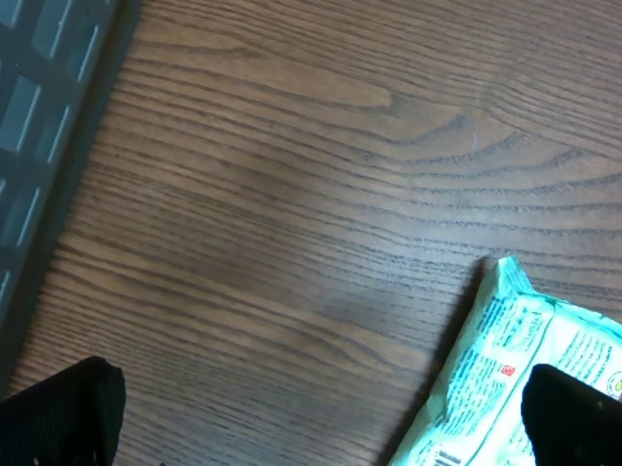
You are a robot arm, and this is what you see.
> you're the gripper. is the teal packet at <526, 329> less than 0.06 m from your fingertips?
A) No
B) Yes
A
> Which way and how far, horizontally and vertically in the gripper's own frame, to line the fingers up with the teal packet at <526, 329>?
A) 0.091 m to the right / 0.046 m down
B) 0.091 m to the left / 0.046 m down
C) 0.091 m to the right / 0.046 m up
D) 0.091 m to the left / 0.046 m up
A
